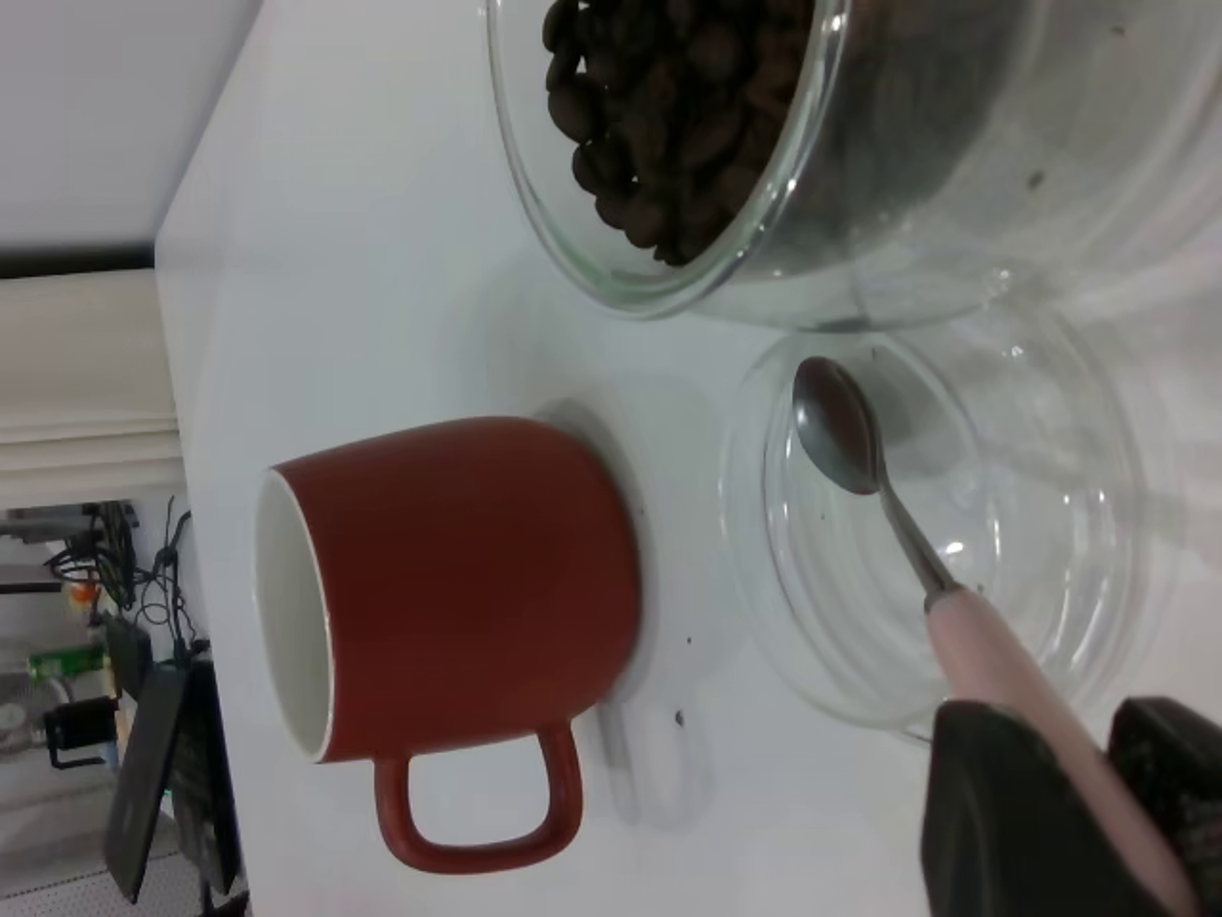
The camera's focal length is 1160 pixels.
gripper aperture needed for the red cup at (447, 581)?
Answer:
about 4.2 inches
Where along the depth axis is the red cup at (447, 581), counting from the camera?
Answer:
about 11.2 inches
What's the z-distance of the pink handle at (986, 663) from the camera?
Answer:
about 5.3 inches
